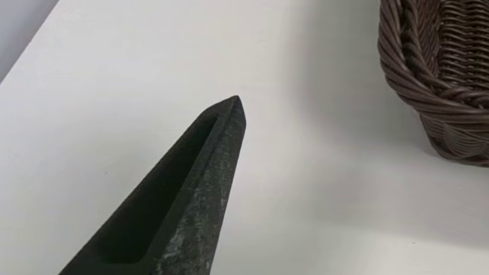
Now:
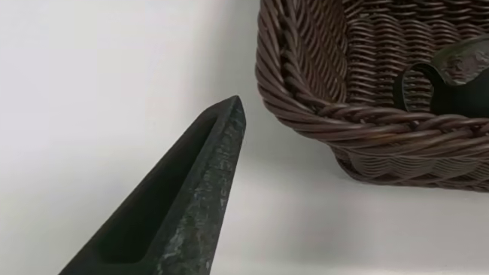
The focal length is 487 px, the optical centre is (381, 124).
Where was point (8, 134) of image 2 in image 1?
[120, 85]
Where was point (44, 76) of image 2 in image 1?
[150, 32]
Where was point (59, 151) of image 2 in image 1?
[165, 104]
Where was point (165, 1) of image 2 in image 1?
out of view
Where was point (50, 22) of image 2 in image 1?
out of view
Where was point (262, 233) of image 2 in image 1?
[352, 200]
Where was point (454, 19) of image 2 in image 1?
out of view
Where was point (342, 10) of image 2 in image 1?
out of view
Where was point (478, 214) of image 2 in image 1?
out of view
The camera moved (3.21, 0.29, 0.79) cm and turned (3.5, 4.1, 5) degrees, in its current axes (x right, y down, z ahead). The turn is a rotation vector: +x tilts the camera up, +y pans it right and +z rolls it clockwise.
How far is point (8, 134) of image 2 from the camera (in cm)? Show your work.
Same point in image 1: (120, 85)
Lens distortion: small
With the camera's turn undone = (120, 85) rotated by (-3.5, -4.1, -5) degrees = (73, 139)
Parallax in x = 73 - 8 = 65 px
Pixels from centre = 73 - 381 = -308 px
Depth = (focal length * move right - pixels from centre * move ahead) / parallax = (487 * 3.21 - (-308) * 0.79) / 65 = (1563.27 - (-243.32)) / 65 = 1806.59 / 65 = 27.8 cm
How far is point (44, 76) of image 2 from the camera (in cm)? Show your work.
Same point in image 1: (150, 32)
Lens distortion: small
With the camera's turn undone = (150, 32) rotated by (-3.5, -4.1, -5) degrees = (102, 82)
Parallax in x = 102 - 44 = 58 px
Pixels from centre = 102 - 381 = -279 px
Depth = (focal length * move right - pixels from centre * move ahead) / parallax = (487 * 3.21 - (-279) * 0.79) / 58 = (1563.27 - (-220.41)) / 58 = 1783.68 / 58 = 30.8 cm
